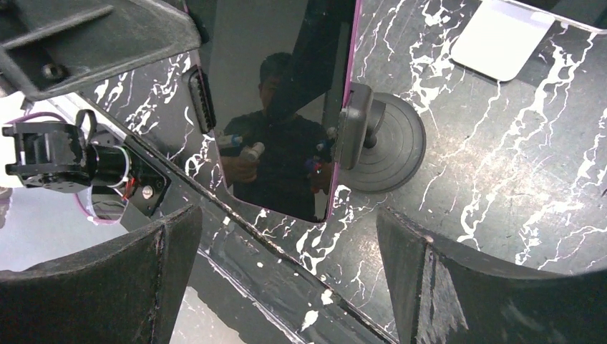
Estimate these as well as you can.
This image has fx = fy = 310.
Question: If this photo were printed as a transparency, would the phone stand near (397,142) appear on the right or left when viewed face-down?
Answer: left

Question: Would someone who claims the phone stand near (397,142) lies right of the image centre be mistaken?
Answer: no

